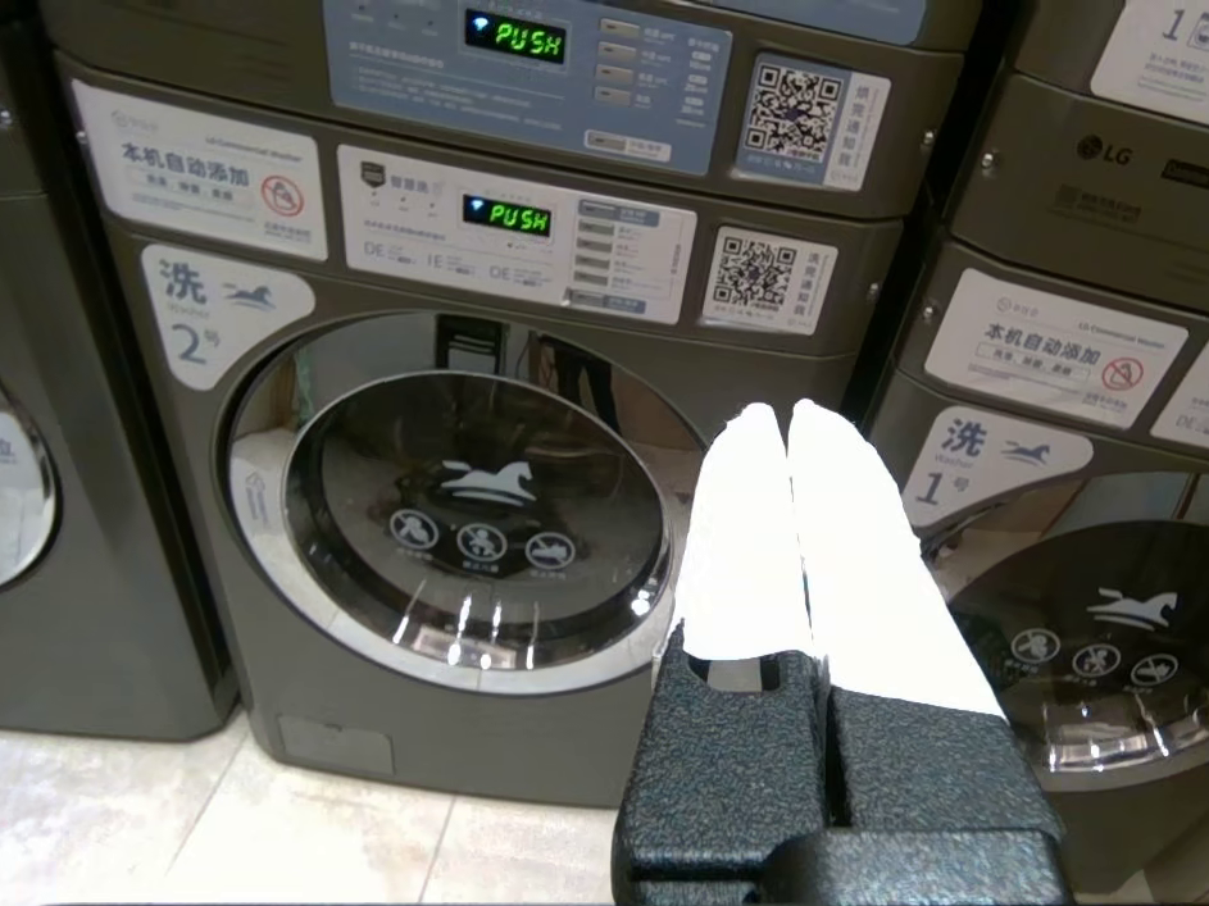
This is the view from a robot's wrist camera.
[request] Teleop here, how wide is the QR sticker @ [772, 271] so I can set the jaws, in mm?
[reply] The breadth of the QR sticker @ [772, 271] is about 99 millimetres.
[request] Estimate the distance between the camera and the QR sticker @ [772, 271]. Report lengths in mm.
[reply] The distance between the lens and the QR sticker @ [772, 271] is 701 millimetres.
